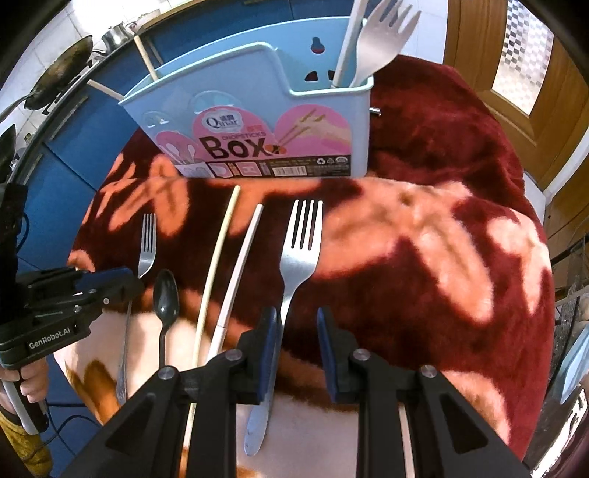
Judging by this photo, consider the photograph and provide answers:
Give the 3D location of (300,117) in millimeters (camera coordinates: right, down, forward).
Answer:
(3, -84, 119)

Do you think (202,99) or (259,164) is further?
(259,164)

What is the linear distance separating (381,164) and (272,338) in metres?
0.168

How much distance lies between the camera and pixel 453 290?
0.115 m

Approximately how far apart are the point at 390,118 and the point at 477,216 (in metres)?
0.127

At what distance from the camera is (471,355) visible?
0.097 meters

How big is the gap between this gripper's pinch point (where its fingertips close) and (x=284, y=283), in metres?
0.023

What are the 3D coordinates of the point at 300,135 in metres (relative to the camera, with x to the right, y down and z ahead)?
(0.003, -0.079, 0.133)

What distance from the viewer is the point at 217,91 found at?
10.2 centimetres

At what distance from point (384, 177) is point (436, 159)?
61mm

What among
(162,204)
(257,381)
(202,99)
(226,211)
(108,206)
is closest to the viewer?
(257,381)

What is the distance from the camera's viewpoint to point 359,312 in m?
0.123

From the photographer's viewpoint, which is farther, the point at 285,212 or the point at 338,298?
the point at 285,212

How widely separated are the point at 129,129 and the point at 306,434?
68.2 centimetres

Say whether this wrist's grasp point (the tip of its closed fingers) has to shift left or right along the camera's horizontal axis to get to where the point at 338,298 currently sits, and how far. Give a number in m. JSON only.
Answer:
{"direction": "right", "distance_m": 0.024}

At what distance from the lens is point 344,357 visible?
80mm

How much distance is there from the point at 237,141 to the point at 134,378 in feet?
0.681

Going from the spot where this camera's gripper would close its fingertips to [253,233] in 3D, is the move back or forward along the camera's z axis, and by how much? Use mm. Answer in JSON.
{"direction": "forward", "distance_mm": 24}

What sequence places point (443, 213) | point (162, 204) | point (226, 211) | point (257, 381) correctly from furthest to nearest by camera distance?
point (162, 204) → point (226, 211) → point (443, 213) → point (257, 381)

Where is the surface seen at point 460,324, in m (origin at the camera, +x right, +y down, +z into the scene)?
(0.101, 0.042, 0.106)

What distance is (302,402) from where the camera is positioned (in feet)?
0.360

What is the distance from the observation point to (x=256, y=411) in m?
0.111

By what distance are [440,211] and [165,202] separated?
23.6 cm

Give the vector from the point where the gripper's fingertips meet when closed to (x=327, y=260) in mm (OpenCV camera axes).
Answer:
(19, -33, 10)

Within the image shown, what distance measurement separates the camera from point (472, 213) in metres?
0.126

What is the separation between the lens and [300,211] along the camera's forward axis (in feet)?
0.508

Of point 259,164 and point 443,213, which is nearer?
point 443,213
